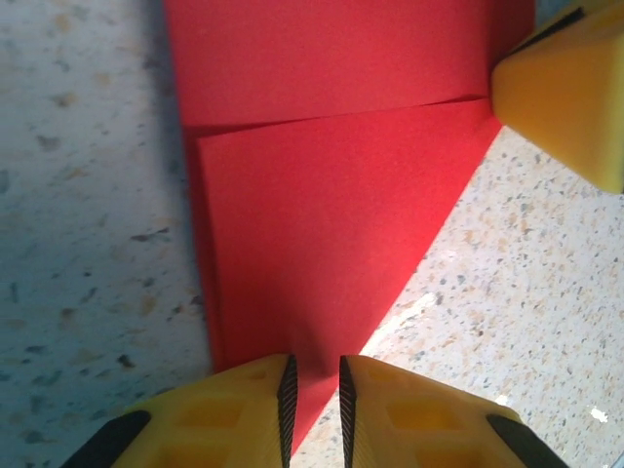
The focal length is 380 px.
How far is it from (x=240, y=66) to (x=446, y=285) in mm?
84

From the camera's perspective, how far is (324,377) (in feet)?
0.328

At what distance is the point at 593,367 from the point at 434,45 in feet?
0.570

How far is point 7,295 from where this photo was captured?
0.064 metres

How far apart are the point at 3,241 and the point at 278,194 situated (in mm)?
49

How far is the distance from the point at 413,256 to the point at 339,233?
27mm

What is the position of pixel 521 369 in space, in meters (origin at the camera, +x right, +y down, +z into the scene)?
(0.082, 0.053, 0.148)

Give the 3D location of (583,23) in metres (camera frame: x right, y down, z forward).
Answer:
(0.060, -0.046, 0.083)

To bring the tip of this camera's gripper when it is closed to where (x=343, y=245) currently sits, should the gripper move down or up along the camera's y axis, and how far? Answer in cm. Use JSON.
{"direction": "up", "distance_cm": 3.1}

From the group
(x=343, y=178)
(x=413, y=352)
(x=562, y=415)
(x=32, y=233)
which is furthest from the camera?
(x=562, y=415)

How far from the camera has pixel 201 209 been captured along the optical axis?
0.074 metres

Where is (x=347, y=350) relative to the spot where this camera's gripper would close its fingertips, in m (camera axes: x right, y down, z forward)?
(0.008, -0.003, 0.008)

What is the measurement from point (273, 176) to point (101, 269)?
3.7cm

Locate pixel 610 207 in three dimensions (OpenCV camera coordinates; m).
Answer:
(0.119, -0.010, 0.150)

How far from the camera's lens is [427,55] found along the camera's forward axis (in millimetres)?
91

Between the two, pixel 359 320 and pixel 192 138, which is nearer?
pixel 192 138

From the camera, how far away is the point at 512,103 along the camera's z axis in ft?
0.320

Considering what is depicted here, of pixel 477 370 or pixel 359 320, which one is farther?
pixel 477 370

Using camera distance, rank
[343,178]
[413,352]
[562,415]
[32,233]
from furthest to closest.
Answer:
[562,415], [413,352], [343,178], [32,233]

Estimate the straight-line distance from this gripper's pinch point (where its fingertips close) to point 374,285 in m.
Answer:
0.027

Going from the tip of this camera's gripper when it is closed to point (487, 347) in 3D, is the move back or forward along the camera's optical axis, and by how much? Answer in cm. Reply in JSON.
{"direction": "forward", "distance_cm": 4.0}

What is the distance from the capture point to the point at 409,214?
0.330 feet

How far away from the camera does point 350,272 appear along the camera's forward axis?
0.313 feet

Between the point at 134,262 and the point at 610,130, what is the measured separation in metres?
0.098

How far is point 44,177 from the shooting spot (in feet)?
0.204

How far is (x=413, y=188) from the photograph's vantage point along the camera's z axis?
99 millimetres
